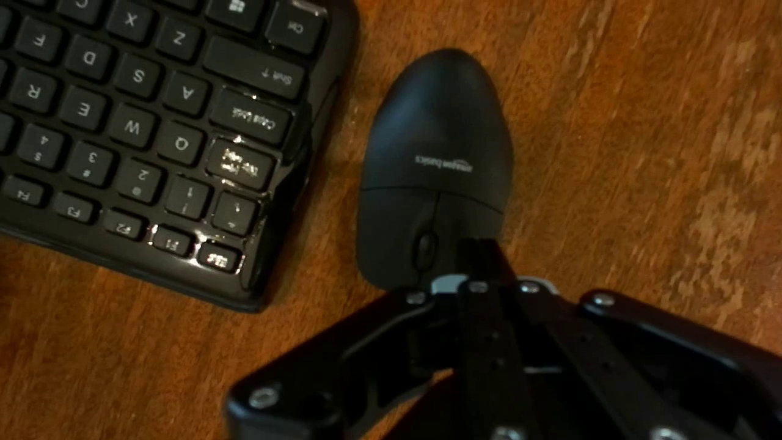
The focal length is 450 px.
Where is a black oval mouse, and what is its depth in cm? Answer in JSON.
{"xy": [437, 134], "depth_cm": 16.9}
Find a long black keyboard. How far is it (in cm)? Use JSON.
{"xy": [141, 123], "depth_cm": 17.1}
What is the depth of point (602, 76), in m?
0.20
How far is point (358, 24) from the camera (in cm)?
18.6
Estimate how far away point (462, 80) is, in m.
0.18
